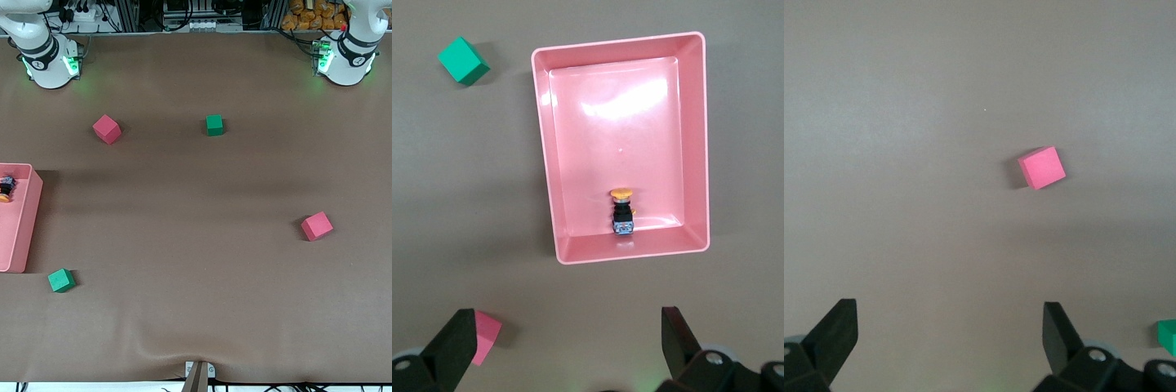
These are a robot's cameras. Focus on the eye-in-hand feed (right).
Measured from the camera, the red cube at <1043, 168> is 22 inches away.
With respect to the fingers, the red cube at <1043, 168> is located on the right.
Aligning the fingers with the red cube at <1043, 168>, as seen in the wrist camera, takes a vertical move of 3 inches up.
